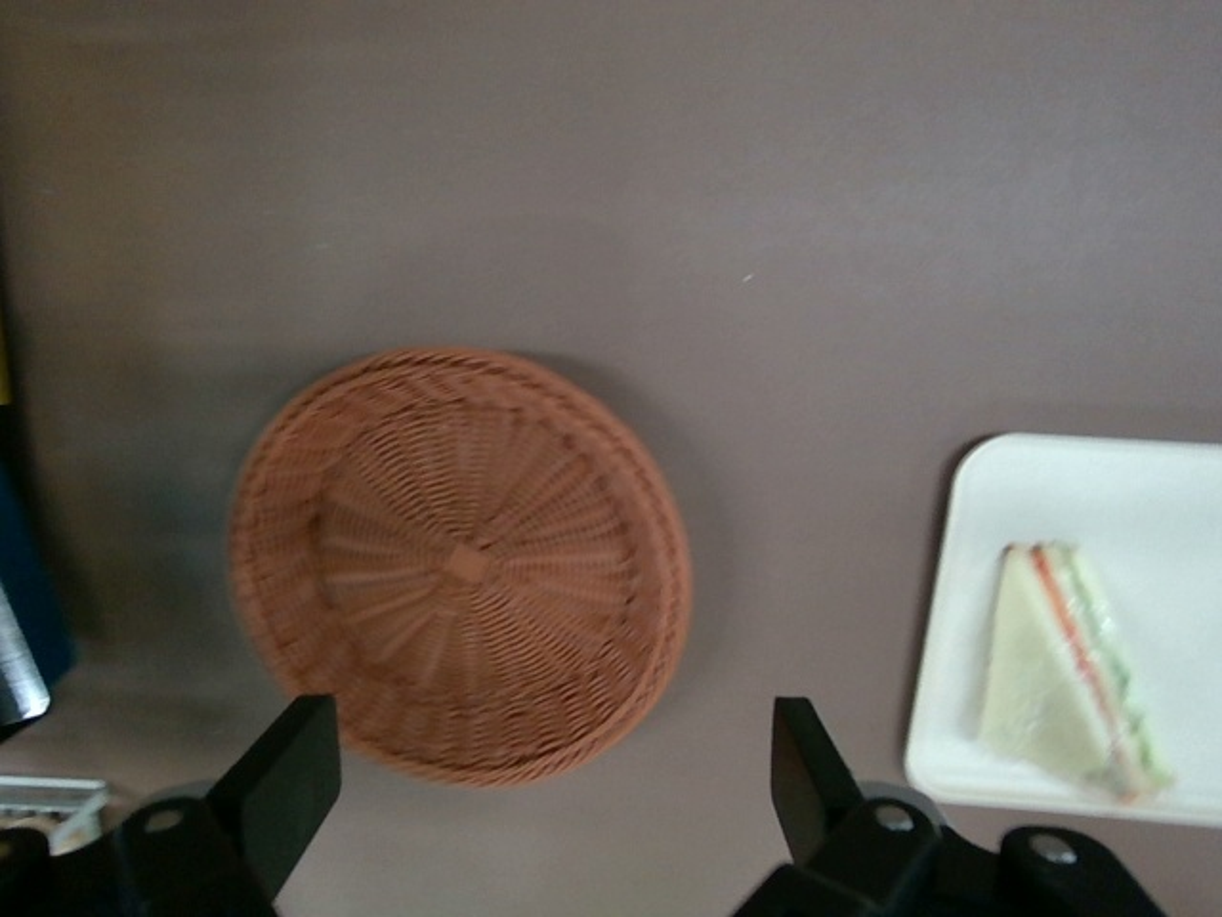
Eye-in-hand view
<question>Give me the width of the sandwich, please. Use a full sentence.</question>
<answer>A gripper closing on the sandwich needs an opening of about 9 cm.</answer>
<question>How far is the round brown wicker basket from where the picture was taken? Use a full sentence.</question>
<answer>In this image, the depth of the round brown wicker basket is roughly 50 cm.</answer>
